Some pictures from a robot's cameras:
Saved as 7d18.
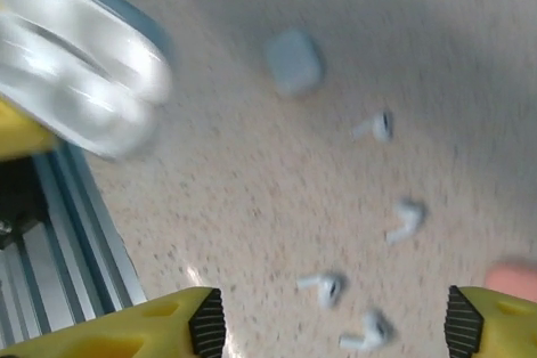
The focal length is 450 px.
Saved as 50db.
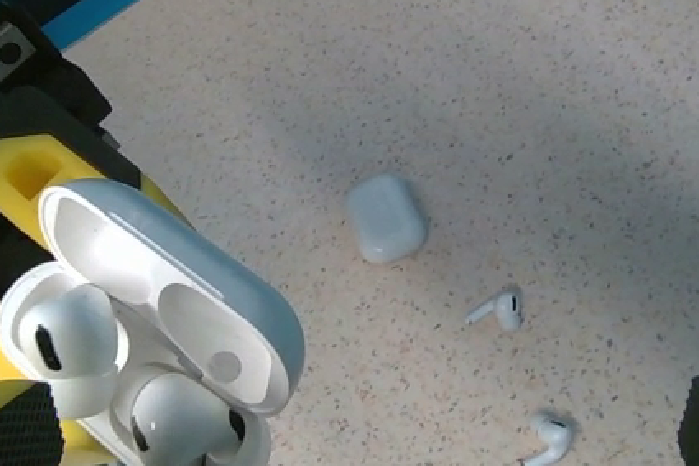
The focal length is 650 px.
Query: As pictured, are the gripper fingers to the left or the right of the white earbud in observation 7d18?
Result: left
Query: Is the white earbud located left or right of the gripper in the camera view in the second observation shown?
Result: right
